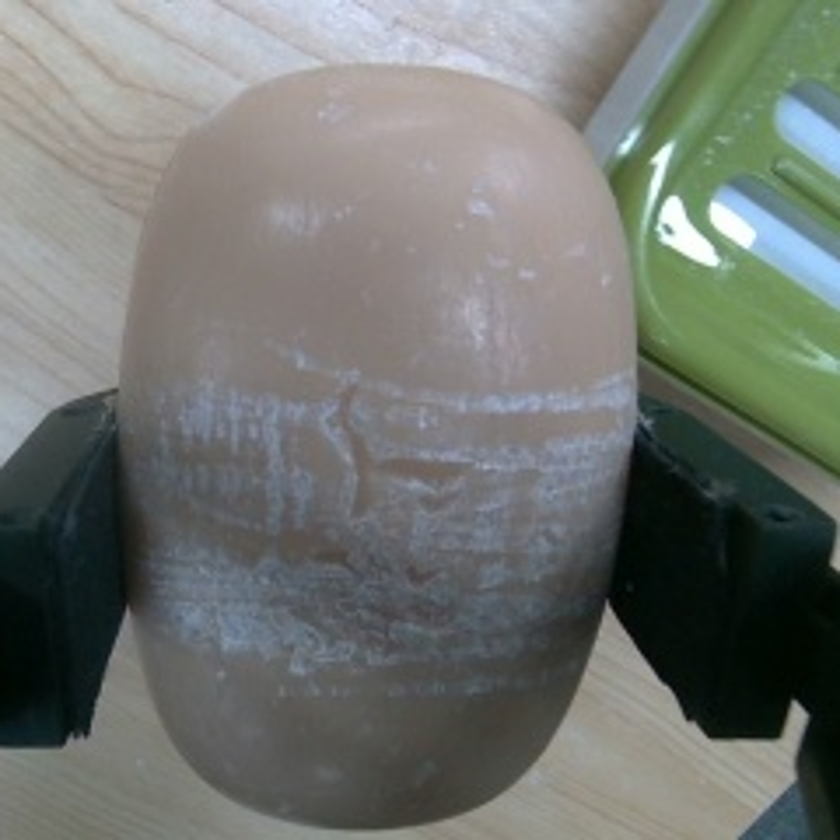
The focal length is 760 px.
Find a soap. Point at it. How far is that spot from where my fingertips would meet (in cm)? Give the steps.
Where the fingertips would meet: at (377, 463), depth ~ 11.2 cm
Soap: at (379, 435), depth ~ 6.7 cm
Forward = object depth - fingertip depth = 6.7 - 11.2 = -4.5 cm
Right of the fingertips ~ -0.3 cm
Down from the fingertips ~ -0.5 cm
Straight-line distance = sqrt(forward**2 + right**2 + down**2) = sqrt((-4.5)**2 + (-0.3)**2 + (-0.5)**2) = 4.5 cm
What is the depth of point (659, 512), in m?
0.080
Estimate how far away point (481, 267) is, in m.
0.066
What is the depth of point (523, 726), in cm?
8.0
